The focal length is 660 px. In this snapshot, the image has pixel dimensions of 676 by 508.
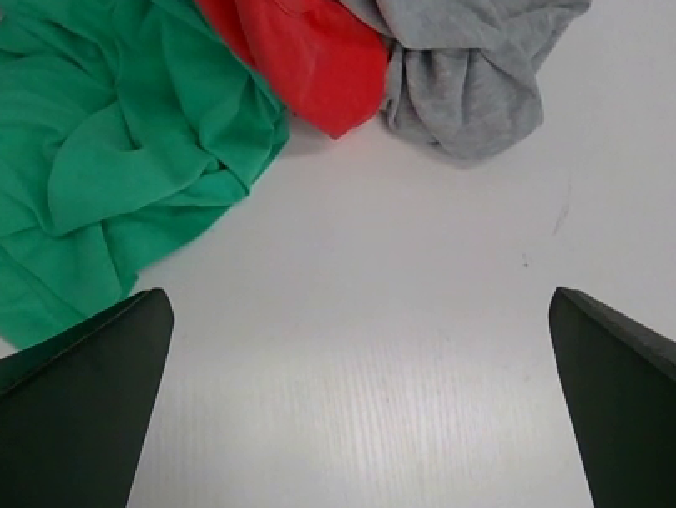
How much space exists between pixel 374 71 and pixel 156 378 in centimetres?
29.0

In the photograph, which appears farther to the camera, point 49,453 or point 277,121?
point 277,121

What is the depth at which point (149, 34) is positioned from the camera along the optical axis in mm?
372

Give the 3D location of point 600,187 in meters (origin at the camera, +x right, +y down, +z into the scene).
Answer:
(0.185, -0.046, 0.451)

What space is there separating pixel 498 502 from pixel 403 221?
0.583 ft

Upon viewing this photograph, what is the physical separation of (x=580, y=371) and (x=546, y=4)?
396 millimetres

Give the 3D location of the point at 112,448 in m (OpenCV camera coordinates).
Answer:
(-0.040, 0.035, 0.120)

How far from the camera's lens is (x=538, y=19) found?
0.446 meters

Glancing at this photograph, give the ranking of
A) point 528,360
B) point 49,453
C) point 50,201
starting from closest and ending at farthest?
point 49,453, point 50,201, point 528,360

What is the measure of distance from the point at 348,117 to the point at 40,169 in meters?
0.172

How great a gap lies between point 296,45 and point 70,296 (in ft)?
0.607

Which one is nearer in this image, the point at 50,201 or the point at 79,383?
the point at 79,383

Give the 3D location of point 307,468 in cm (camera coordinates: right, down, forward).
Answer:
(-1.7, 12.0, 37.3)

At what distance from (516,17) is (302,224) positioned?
0.686 feet

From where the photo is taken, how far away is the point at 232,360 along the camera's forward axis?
0.382 m

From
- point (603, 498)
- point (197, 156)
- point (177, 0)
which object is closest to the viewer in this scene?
point (603, 498)

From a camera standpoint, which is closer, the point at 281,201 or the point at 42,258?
the point at 42,258

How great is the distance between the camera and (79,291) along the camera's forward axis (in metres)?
0.365

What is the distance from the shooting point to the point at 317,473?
1.224ft

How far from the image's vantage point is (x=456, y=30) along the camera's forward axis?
1.294ft

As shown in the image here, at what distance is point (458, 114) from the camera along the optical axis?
415 mm

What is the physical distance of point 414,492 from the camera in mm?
378

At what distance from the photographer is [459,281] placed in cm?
41.7
